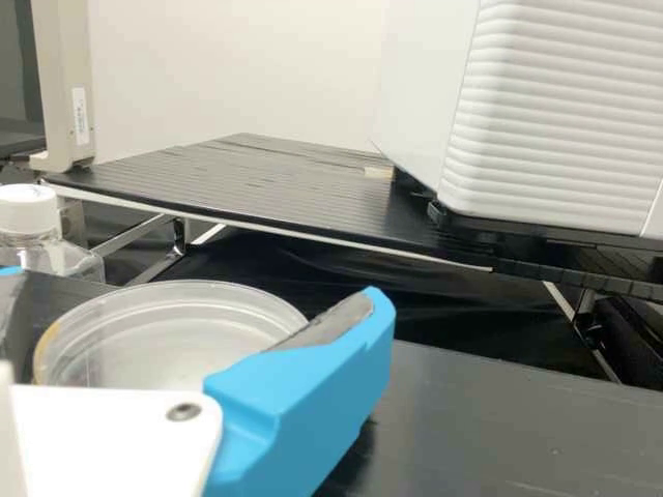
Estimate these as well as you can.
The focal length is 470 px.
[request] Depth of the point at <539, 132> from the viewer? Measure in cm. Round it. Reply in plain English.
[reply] The point at <539, 132> is at a depth of 28 cm.
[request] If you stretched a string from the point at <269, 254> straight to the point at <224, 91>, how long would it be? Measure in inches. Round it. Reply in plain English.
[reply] The straight-line distance between the point at <269, 254> and the point at <224, 91> is 23 in.
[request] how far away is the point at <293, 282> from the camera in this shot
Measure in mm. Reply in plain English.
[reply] The range from the camera to the point at <293, 282> is 671 mm.
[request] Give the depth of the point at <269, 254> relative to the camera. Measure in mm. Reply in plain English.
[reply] The range from the camera to the point at <269, 254> is 753 mm.
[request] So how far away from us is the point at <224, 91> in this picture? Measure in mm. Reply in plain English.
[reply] The depth of the point at <224, 91> is 1139 mm.
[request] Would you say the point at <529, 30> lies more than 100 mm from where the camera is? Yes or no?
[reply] yes
